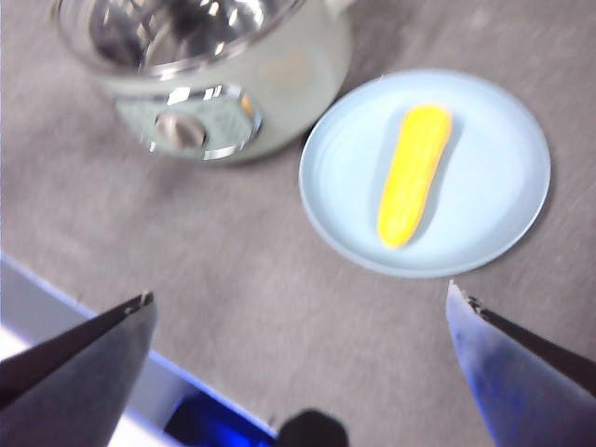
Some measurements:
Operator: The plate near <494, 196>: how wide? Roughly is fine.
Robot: Roughly 20 cm
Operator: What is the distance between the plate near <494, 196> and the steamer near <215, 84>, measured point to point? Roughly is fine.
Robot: Roughly 24 cm
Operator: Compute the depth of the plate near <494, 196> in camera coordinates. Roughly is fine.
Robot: Roughly 35 cm
